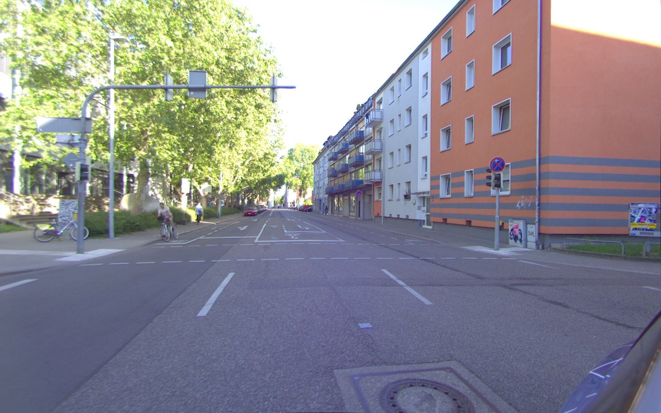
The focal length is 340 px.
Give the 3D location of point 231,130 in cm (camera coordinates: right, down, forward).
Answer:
(-1024, -754, 3712)

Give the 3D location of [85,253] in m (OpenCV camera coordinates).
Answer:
(-7.85, 1.59, 11.15)

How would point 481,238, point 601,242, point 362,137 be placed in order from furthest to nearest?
point 362,137 > point 481,238 > point 601,242

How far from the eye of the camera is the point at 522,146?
46.5 feet

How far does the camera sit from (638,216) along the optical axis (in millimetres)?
10673

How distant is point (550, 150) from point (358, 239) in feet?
27.9

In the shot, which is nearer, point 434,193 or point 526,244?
point 526,244

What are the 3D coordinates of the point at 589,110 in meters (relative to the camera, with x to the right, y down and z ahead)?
(9.95, -3.35, 12.89)

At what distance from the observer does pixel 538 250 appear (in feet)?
40.8

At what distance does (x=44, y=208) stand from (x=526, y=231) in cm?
2653

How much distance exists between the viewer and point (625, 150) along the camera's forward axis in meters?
13.1

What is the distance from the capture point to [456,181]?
19.2 m

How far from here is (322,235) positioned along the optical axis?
713 inches

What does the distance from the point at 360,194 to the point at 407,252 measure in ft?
75.0

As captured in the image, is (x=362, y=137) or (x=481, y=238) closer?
(x=481, y=238)

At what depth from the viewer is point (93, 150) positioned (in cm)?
1739

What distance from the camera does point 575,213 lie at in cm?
1278

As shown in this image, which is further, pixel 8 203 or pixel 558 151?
pixel 8 203

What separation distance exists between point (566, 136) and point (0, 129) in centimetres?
2242

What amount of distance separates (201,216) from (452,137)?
81.4 feet

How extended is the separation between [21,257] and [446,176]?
19.8m

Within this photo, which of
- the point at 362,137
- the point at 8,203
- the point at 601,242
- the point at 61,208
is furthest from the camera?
the point at 362,137

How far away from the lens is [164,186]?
47.7 m
